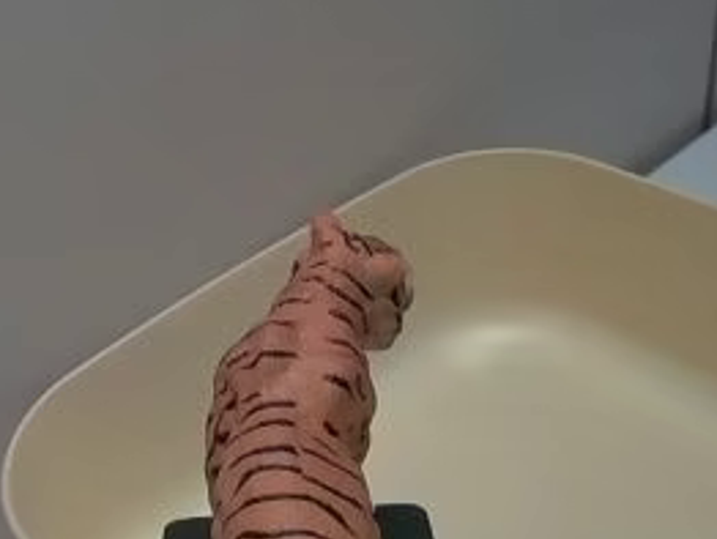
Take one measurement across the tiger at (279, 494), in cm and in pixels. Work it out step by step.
Actual size ≈ 2.3 cm
Opposite edges: (209, 492), (370, 498)
Apparent size = √((370 - 209)² + (498 - 492)²) = 161 px
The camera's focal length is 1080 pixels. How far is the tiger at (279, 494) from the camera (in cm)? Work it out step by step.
Depth = focal length × actual size / apparent size = 1080 × 2.3 / 161 = 15.4 cm
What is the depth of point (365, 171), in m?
0.39
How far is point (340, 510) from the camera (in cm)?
15.3
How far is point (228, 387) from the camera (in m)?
0.17
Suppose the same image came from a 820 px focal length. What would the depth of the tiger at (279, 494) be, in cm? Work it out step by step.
Depth = focal length × actual size / apparent size = 820 × 2.3 / 161 = 11.7 cm
